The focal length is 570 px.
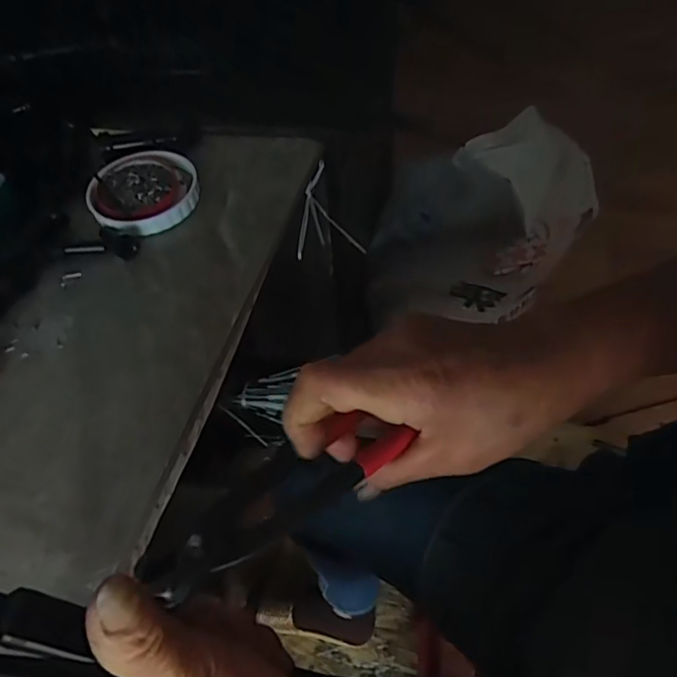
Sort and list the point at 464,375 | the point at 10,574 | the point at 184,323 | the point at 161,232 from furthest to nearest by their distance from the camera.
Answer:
the point at 161,232, the point at 184,323, the point at 10,574, the point at 464,375

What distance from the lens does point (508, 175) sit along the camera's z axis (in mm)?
783

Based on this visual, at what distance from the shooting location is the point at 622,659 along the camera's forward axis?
29.7cm

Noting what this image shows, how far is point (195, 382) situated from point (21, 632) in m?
0.194

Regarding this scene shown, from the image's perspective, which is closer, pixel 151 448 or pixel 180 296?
pixel 151 448

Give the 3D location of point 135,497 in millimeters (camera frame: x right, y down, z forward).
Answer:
(-117, 92, 330)

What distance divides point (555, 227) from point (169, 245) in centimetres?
62.0

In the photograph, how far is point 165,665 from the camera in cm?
19.8

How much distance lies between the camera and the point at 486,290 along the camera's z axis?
37.16 inches

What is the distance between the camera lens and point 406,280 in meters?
0.969

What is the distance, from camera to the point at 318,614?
0.973 metres

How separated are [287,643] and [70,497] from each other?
781mm

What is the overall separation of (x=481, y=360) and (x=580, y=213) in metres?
0.700

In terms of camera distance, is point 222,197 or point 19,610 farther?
point 222,197

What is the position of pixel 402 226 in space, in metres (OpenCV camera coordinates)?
(0.118, -0.206, 1.051)

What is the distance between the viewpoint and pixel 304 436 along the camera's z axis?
0.824ft

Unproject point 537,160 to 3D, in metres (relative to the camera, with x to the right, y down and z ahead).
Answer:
(0.279, -0.250, 0.800)

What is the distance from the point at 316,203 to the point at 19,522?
1.980 ft

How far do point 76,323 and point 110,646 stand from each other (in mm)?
272

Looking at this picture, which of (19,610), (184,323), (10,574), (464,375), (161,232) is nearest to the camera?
(19,610)

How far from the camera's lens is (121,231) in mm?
454

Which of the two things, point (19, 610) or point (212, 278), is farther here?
point (212, 278)

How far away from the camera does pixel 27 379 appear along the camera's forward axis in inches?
15.07
